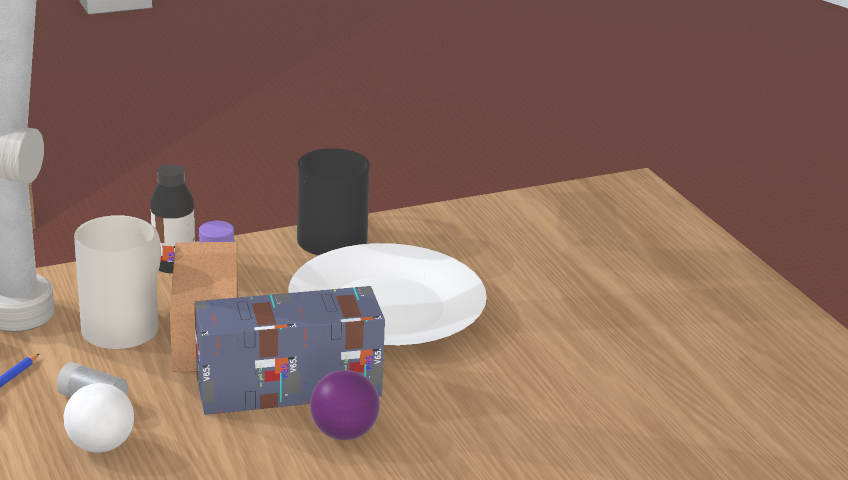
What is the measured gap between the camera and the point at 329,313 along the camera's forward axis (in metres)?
1.483

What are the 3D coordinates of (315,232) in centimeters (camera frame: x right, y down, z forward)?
(-12.5, -0.9, 175.5)

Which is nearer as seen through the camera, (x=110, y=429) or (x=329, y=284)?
(x=110, y=429)

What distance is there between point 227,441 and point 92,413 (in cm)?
13.5

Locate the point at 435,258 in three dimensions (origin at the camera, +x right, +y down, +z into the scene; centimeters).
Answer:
(1.3, 2.1, 173.7)

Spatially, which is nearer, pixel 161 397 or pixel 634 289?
pixel 161 397

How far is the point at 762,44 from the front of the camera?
445.8cm

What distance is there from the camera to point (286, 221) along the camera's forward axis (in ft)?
11.064

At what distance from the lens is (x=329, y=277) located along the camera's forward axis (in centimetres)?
170.5

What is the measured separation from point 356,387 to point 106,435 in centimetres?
23.3

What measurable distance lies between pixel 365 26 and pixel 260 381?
3.056 m

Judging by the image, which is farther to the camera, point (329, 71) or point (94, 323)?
point (329, 71)

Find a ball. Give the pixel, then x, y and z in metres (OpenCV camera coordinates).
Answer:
(344, 405), at (-0.074, 0.154, 1.417)

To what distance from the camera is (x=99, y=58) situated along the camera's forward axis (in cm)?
413.8

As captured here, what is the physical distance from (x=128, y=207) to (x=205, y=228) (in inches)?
69.89

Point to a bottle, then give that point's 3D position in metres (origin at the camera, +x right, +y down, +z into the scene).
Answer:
[172, 212], at (-0.277, -0.030, 1.680)

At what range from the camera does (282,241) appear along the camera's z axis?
5.884 feet

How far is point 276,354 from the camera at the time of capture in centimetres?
146.9

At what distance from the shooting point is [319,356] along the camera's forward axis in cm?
148.2
